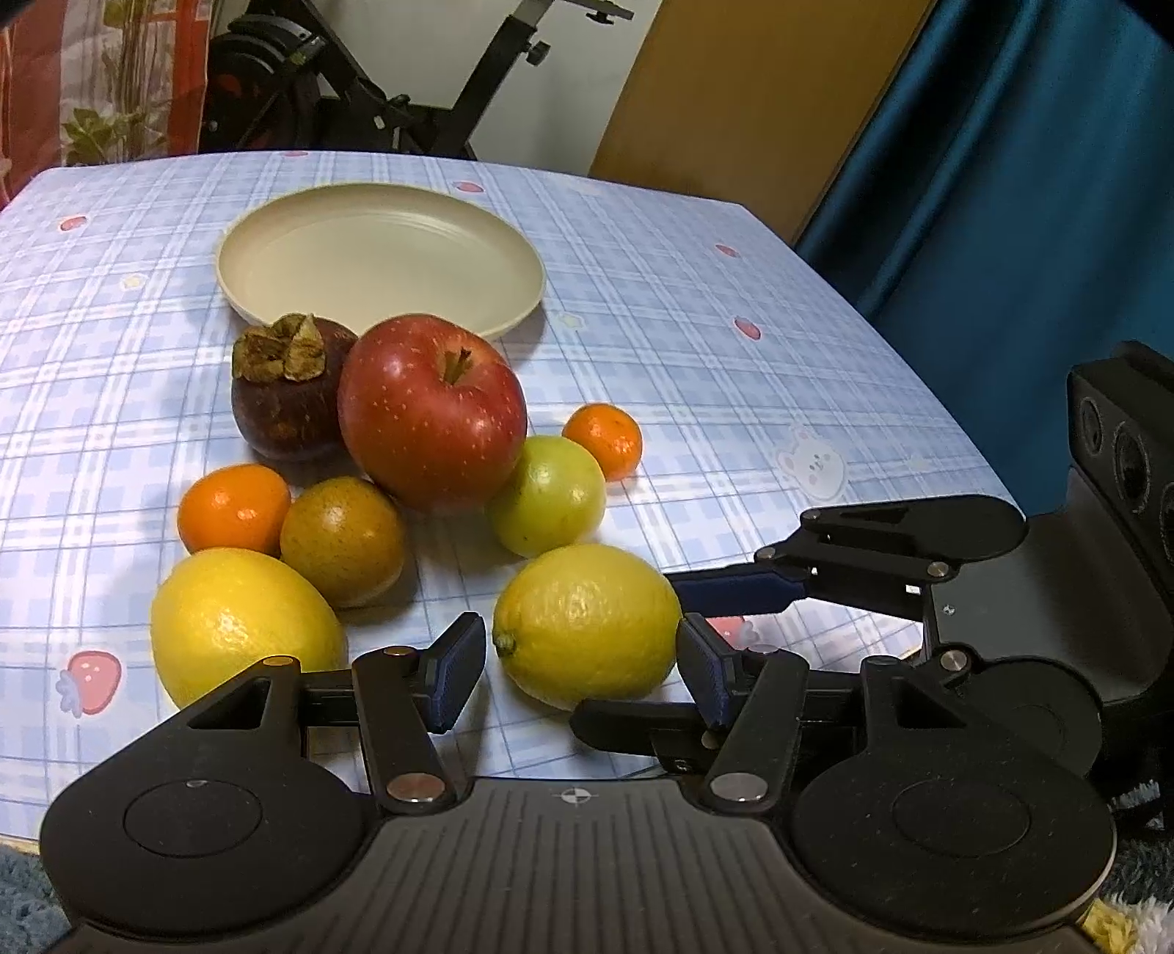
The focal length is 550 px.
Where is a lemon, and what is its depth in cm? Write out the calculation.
Position in the image: (585, 624)
Opposite edges: (572, 545), (598, 697)
Size in the image = √((598 − 572)² + (697 − 545)²) = 154 px
Physical size ≈ 4.5 cm
Distance from the camera = focal length × physical size / size in the image = 550 × 4.5 / 154 = 16.1 cm
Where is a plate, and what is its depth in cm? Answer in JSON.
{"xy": [352, 253], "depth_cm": 29.2}
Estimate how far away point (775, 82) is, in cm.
50.3
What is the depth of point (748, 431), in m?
0.319
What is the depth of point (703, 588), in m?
0.189
